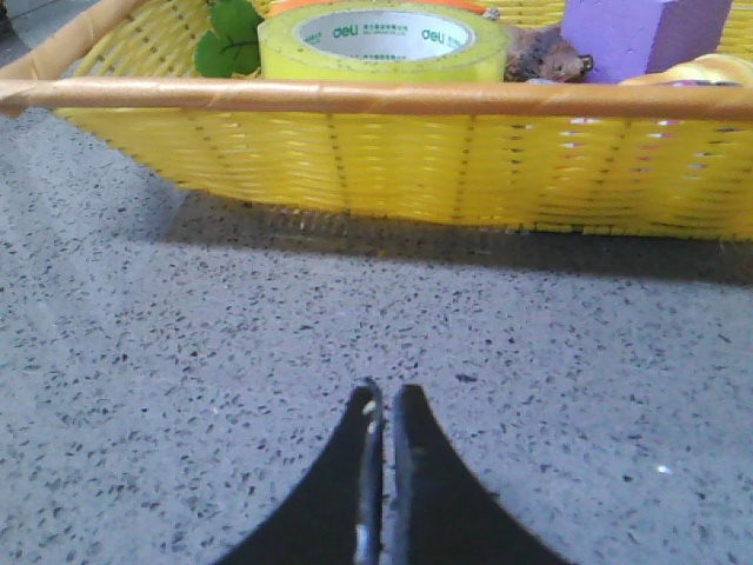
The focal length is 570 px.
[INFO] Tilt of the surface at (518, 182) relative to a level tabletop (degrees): 64
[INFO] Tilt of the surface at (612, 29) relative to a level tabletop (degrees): 89
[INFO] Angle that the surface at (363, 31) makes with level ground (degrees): 76
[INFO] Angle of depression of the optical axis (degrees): 40
